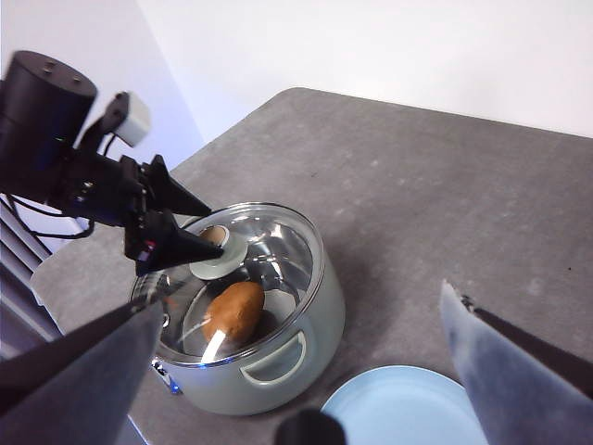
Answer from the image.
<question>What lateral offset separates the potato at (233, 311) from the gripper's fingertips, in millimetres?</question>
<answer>82 millimetres to the left.</answer>
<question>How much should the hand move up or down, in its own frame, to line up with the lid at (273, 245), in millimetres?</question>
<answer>168 millimetres down.</answer>
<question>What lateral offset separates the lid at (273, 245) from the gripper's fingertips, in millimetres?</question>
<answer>41 millimetres to the left.</answer>
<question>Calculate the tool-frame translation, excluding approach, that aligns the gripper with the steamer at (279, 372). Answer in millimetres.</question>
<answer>25 millimetres to the left; 231 millimetres down.</answer>
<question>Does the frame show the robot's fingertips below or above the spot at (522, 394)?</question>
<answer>Above.</answer>
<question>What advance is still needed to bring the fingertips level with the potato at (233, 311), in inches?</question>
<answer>Roughly 12.1 inches.</answer>
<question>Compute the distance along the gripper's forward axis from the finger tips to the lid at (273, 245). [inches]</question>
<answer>Roughly 16.3 inches.</answer>
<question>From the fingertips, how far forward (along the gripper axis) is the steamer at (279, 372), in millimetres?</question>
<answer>Roughly 234 millimetres.</answer>
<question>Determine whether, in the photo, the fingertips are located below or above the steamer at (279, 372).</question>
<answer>Above.</answer>
